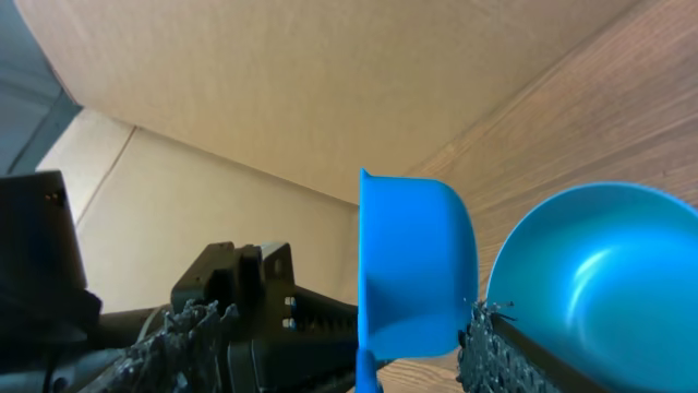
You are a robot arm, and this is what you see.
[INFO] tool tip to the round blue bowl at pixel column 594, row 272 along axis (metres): 0.151
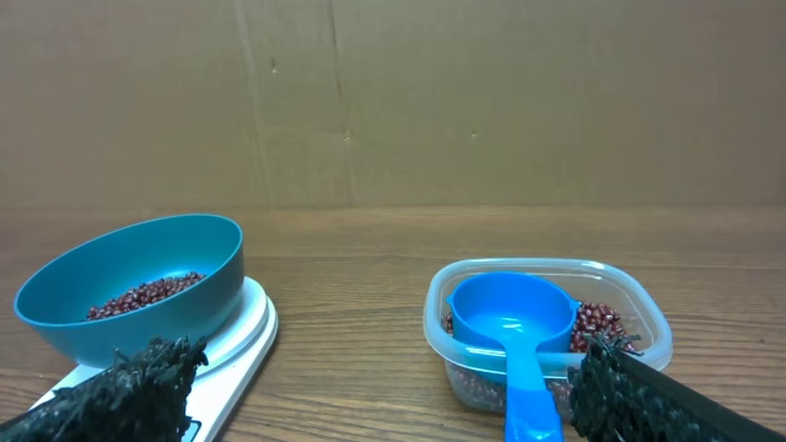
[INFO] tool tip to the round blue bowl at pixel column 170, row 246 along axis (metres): 0.283
